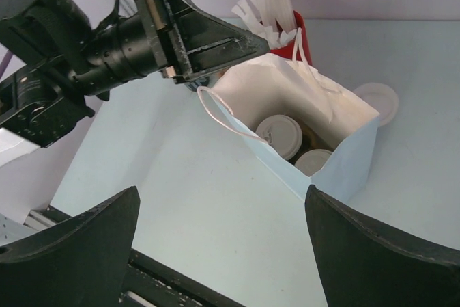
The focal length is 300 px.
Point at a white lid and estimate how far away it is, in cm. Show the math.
Position in the image: (278, 130)
Edge pixels: (266, 118), (299, 148)
Span in pixels = sqrt((299 - 266)**2 + (148 - 118)**2) = 45 px
Actual span ~ 8.6 cm
Depth = focal length * actual span / span in pixels = 300 * 8.6 / 45 = 57.3 cm
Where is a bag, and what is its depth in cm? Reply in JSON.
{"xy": [273, 85], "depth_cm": 52.5}
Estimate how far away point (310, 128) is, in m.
0.588
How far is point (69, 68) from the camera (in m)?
0.294
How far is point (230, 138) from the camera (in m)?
0.724
